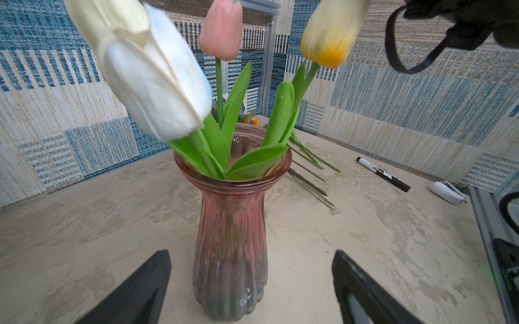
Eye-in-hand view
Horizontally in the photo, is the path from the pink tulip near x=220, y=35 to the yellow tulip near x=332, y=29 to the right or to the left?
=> right
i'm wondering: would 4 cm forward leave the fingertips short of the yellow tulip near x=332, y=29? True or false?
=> true
